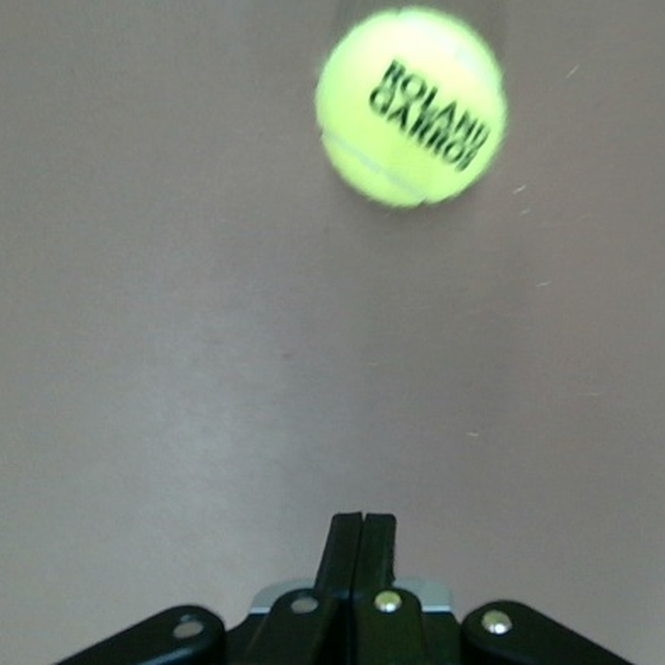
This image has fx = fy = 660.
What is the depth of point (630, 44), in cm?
27.3
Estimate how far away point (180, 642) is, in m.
0.105
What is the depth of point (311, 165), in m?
0.276
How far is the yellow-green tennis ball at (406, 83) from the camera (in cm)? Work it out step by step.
Actual span ≈ 6.5 cm
Endpoints: (392, 11), (430, 202)
Span in pixels = √((430 - 392)² + (202 - 11)²) = 195 px
Depth = focal length · actual span / span in pixels = 660 · 6.5 / 195 = 22.0 cm
